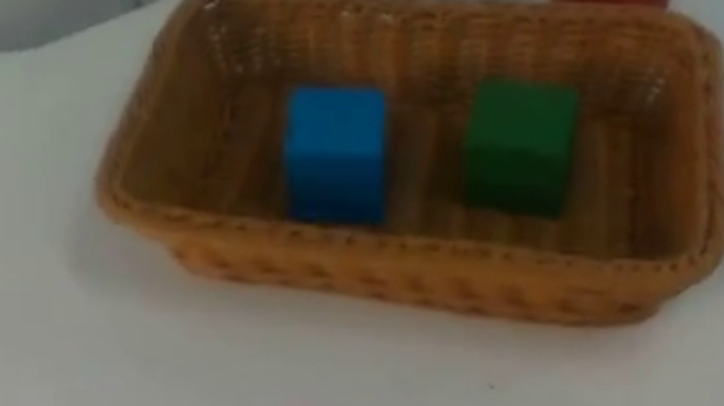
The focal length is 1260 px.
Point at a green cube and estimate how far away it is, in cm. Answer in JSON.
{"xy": [524, 120], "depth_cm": 62.0}
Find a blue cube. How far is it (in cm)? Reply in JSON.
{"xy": [337, 130], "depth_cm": 62.5}
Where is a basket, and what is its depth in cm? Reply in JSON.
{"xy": [190, 172], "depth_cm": 67.5}
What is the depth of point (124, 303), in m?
0.64
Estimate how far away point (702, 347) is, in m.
0.59
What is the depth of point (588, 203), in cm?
64.9
